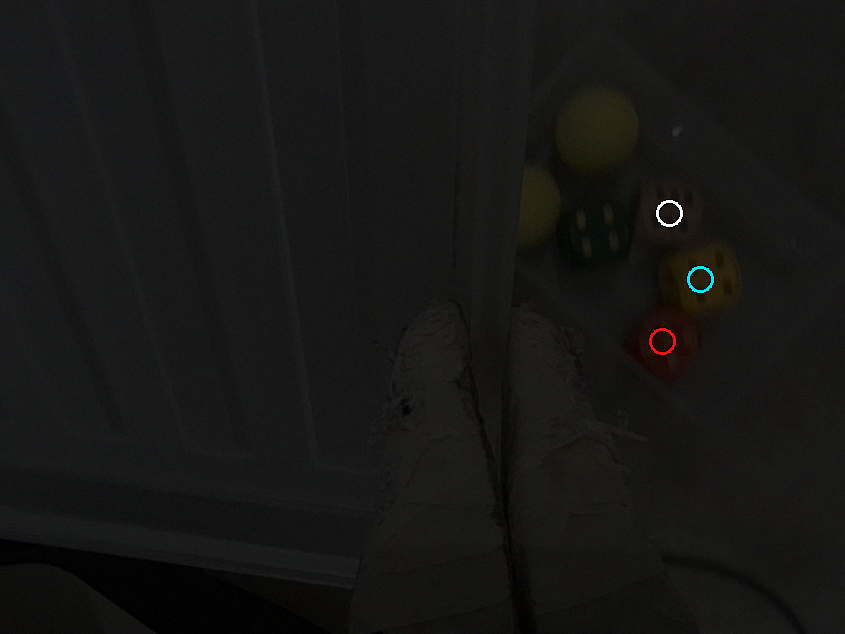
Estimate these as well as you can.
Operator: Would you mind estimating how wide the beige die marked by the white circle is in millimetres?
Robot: About 54 millimeters, judging by the image.
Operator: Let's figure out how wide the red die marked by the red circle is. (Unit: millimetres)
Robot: roughly 55 millimeters
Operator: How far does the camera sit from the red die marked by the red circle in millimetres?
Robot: 505 millimeters, roughly.
